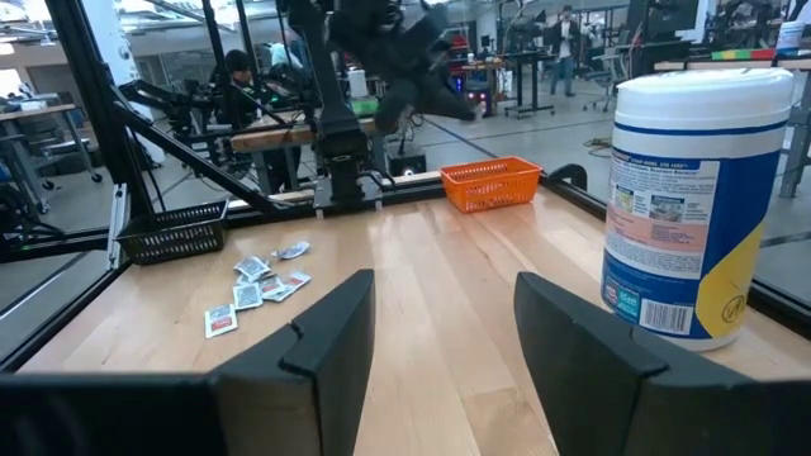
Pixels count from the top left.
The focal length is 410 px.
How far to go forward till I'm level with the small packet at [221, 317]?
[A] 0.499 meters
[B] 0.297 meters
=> B
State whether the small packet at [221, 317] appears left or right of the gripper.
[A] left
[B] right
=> A
